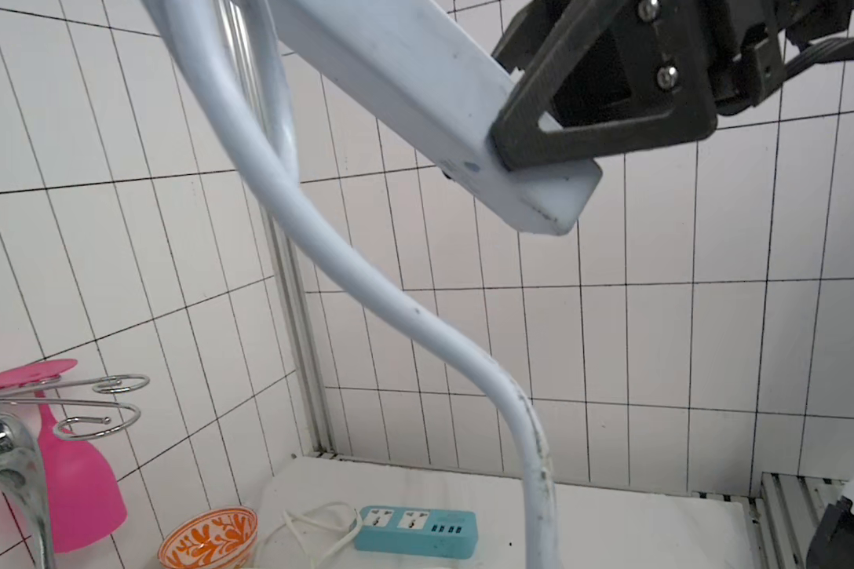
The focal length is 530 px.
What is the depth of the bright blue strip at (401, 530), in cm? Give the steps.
Physical span ≈ 14.4 cm
Opposite edges: (360, 528), (478, 536)
Span in pixels = √((478 - 360)² + (536 - 528)²) = 118 px
Distance = focal length × physical span / span in pixels = 530 × 14.4 / 118 = 64.7 cm
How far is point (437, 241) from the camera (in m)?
0.747
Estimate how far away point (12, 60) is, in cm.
50.9
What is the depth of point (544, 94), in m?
0.173
